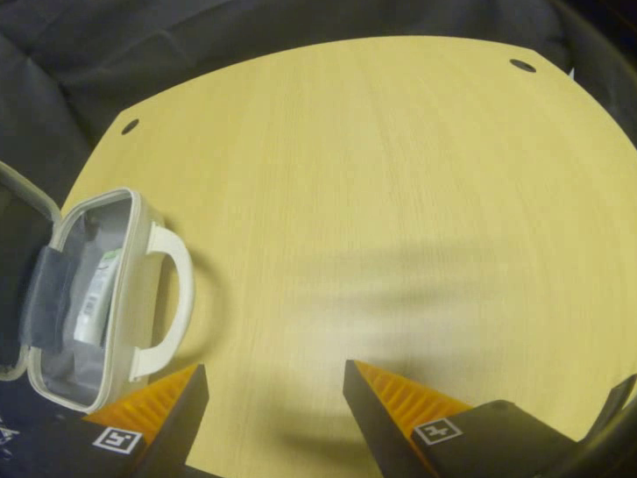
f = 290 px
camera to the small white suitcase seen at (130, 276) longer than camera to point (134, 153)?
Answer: no
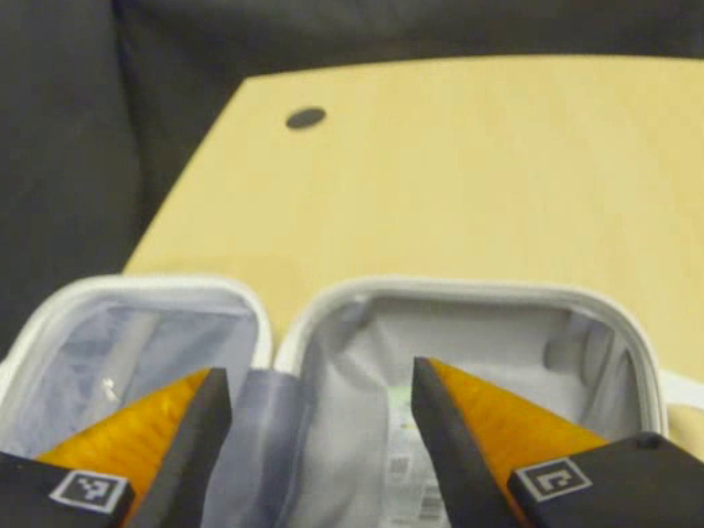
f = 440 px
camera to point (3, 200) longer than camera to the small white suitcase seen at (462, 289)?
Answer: yes
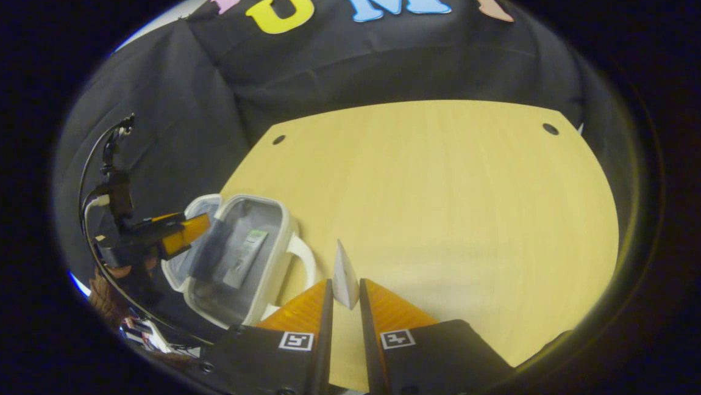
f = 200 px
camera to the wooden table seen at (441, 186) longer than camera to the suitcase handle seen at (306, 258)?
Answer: yes
